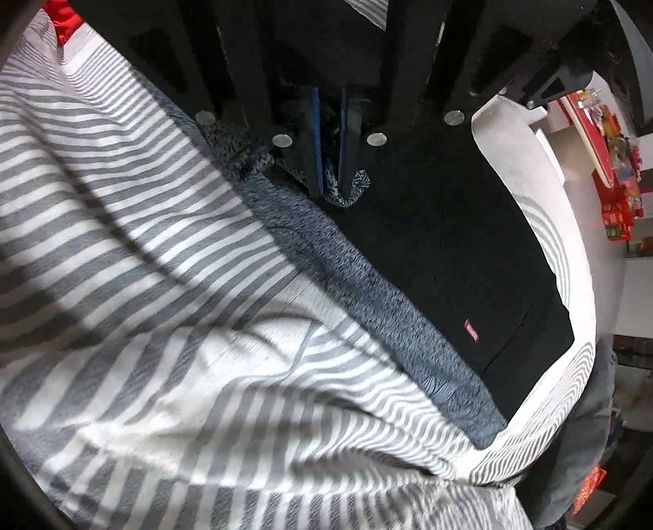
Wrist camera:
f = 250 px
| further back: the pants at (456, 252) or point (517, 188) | point (517, 188) |
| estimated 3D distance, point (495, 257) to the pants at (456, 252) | 5.0 centimetres |
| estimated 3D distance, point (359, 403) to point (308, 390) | 4.6 centimetres |
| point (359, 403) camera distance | 18.4 centimetres |
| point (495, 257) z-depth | 20.1 centimetres |
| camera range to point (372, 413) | 18.7 centimetres |
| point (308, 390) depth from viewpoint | 17.7 centimetres |
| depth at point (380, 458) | 17.2 centimetres |
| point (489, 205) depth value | 20.0 centimetres |
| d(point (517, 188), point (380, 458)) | 32.0 centimetres |
